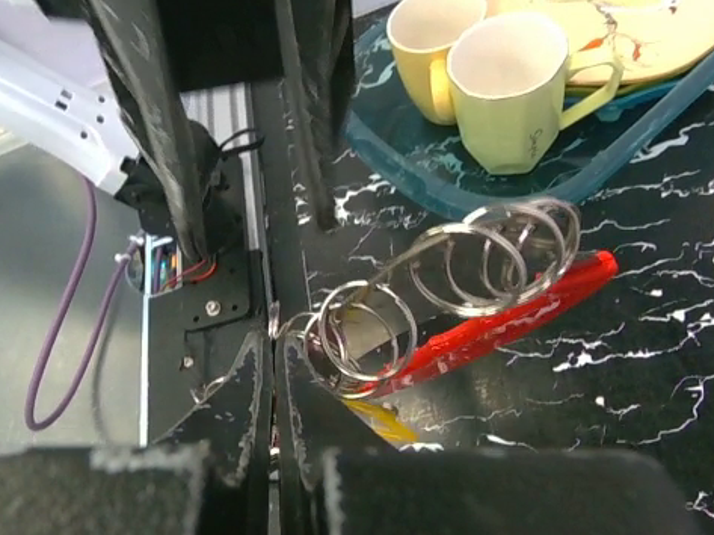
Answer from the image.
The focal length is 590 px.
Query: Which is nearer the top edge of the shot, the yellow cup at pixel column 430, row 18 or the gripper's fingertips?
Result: the yellow cup at pixel column 430, row 18
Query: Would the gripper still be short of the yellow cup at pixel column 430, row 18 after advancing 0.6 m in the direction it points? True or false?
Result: false
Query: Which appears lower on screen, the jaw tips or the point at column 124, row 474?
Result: the point at column 124, row 474
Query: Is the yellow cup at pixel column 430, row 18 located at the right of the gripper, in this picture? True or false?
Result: true
